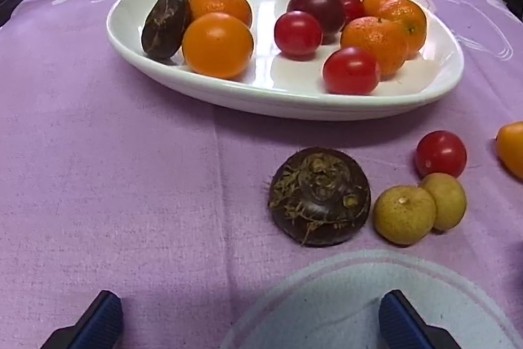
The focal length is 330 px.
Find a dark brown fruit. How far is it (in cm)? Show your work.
Location: (318, 203)
Edges: (269, 193), (369, 201)
Size in pixels = sqrt((369 - 269)**2 + (201 - 193)**2) = 100 px
True size ~ 4.1 cm
Depth = focal length * true size / size in pixels = 330 * 4.1 / 100 = 13.5 cm
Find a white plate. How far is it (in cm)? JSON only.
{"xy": [271, 90], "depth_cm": 13.1}
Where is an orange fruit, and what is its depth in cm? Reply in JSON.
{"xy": [217, 44], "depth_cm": 15.7}
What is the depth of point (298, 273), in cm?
12.8
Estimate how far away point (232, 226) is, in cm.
13.8
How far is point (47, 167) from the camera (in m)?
0.153
